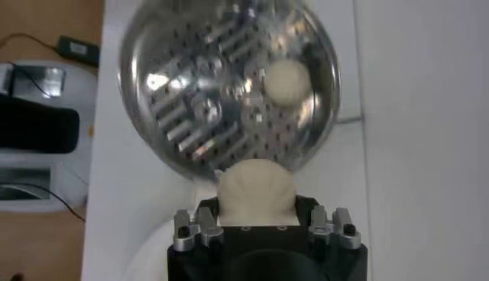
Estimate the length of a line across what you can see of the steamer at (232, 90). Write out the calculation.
Real size ~ 28.4 cm
Opposite edges: (121, 90), (339, 90)
Size in pixels = 339 - 121 = 218 px
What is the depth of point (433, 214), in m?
0.415
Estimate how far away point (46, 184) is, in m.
0.905
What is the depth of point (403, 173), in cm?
48.1
